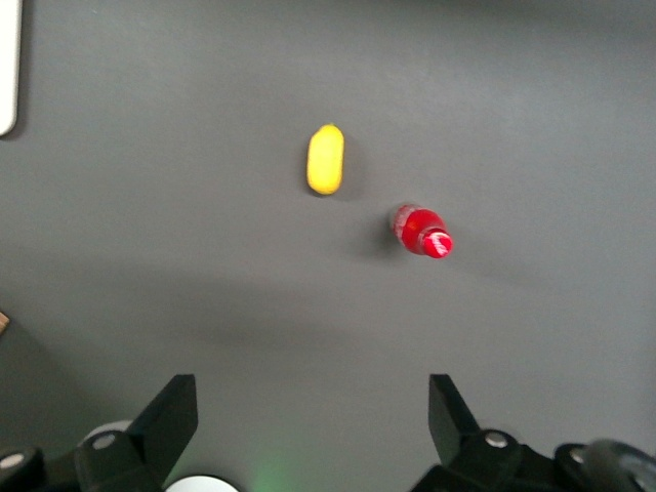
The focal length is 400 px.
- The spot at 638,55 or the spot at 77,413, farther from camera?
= spot at 77,413
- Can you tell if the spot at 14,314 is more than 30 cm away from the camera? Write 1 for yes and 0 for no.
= 1
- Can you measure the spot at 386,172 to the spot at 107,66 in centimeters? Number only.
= 38.8
